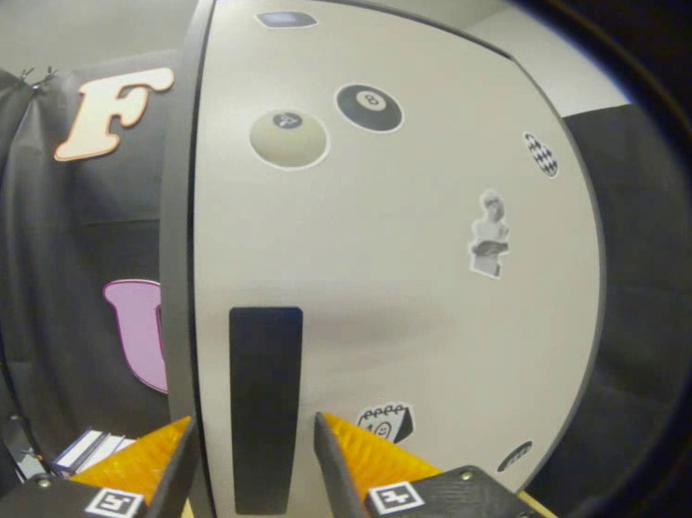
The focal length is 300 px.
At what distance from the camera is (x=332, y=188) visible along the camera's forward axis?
152mm

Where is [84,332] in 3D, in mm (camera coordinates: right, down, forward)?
(-545, 167, 452)

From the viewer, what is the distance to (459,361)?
0.167 meters

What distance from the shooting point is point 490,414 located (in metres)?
0.178

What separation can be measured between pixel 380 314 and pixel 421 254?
43mm

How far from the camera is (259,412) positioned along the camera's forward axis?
125 mm

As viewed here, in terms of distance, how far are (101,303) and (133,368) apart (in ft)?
0.589

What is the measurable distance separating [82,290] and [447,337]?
0.671 meters

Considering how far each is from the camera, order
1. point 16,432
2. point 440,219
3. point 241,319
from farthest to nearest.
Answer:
point 16,432 → point 440,219 → point 241,319

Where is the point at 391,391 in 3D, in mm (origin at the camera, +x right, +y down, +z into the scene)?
(29, 79, 150)

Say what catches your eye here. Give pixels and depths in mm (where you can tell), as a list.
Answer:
- cabinet door (400,306): 155 mm
- black billiard-ball sticker (369,107): 166 mm
- dark vertical handle (265,408)

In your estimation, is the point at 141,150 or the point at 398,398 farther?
the point at 141,150

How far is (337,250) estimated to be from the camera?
0.148 meters

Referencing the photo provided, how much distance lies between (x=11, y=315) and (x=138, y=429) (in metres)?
0.444

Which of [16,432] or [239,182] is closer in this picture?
[239,182]

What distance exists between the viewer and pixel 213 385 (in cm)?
12.1

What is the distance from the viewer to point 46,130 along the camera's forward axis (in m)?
0.414

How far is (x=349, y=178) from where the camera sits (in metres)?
0.155
